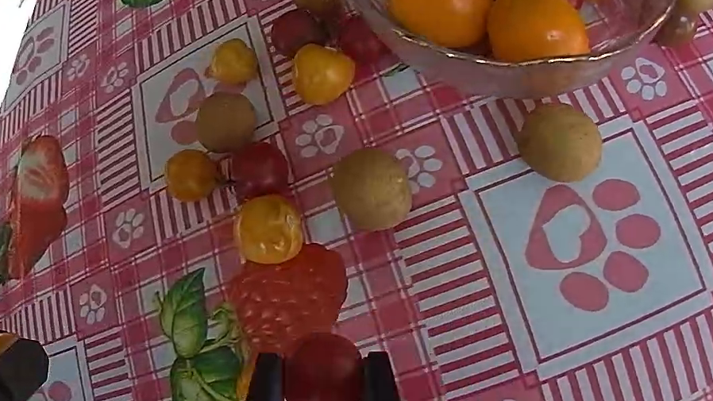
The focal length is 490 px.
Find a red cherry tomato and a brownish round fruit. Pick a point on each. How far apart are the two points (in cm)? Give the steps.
Red cherry tomato: at (258, 168), depth ≈ 17.2 cm
Brownish round fruit: at (227, 114), depth ≈ 18.3 cm
Gap in the image plane ≈ 2.7 cm
Depth gap = 18.3 − 17.2 = 1.1 cm
Straight-line distance = √(gap in the image plane² + depth gap²) = √(2.7² + 1.1²) = 2.9 cm
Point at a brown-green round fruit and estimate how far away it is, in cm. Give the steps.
Pixel: (368, 183)
Opposite edges: (359, 149), (383, 230)
Apparent size = √((383 − 359)² + (230 − 149)²) = 84 px
Actual size ≈ 2.7 cm
Depth = focal length × actual size / apparent size = 490 × 2.7 / 84 = 15.8 cm
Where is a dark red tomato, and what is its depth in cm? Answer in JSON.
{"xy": [324, 365], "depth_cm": 11.5}
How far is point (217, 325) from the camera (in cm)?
18.5
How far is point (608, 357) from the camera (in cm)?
13.3
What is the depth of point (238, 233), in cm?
16.9
